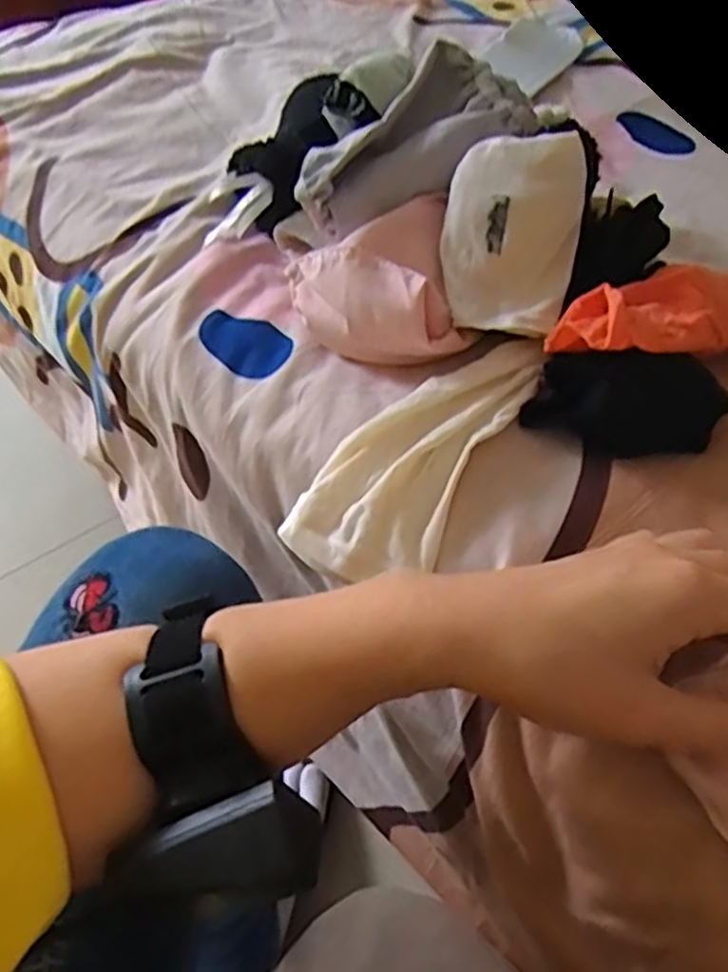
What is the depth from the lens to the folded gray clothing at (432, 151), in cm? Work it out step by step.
Opposite edges: (307, 213), (514, 81)
Real span across the line of sight ≈ 13.6 cm
Span in pixels = √((514 − 307)² + (213 − 81)²) = 246 px
Focal length ≈ 740 px
Depth = focal length × real span ÷ span in pixels = 740 × 13.6 ÷ 246 = 40.9 cm
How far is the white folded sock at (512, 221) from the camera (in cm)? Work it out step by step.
Opposite edges: (543, 132), (507, 333)
Real span across the line of sight ≈ 10.6 cm
Span in pixels = √((543 − 507)² + (333 − 132)²) = 204 px
Depth = focal length × real span ÷ span in pixels = 740 × 10.6 ÷ 204 = 38.5 cm
